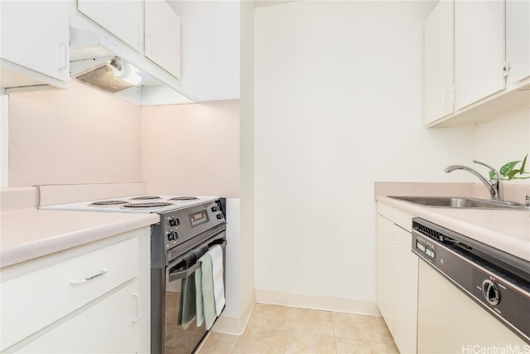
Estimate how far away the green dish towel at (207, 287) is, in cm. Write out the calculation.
Opposite edges: (204, 254), (210, 327)
Physical size ≈ 38.5 cm
Size in pixels = √((210 − 204)² + (327 − 254)²) = 73 px
Focal length ≈ 260 px
Depth = focal length × physical size ÷ size in pixels = 260 × 38.5 ÷ 73 = 137.1 cm
